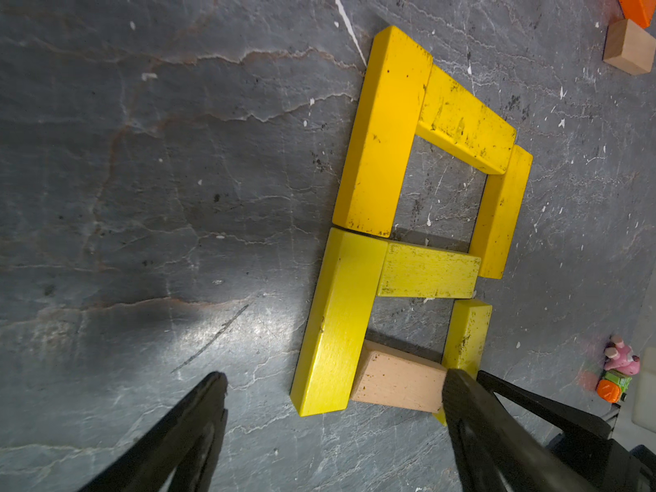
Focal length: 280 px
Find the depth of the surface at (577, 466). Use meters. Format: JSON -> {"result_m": 0.145}
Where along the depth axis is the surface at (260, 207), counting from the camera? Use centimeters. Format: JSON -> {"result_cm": 12.4}
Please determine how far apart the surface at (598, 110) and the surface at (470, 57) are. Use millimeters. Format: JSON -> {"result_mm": 215}
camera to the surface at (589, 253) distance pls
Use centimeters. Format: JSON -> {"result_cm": 32.9}
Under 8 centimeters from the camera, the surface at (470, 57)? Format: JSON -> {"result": false}
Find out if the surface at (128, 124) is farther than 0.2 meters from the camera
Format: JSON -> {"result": false}
